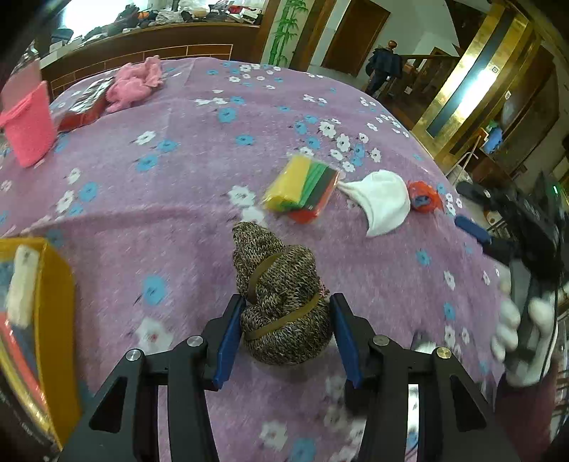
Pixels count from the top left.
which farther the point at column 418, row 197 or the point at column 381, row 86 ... the point at column 381, row 86
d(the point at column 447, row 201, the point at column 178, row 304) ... 35.6 cm
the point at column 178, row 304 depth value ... 10.8 cm
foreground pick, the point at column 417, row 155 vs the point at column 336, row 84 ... the point at column 417, row 155
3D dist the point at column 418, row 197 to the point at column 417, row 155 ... 19.2 cm
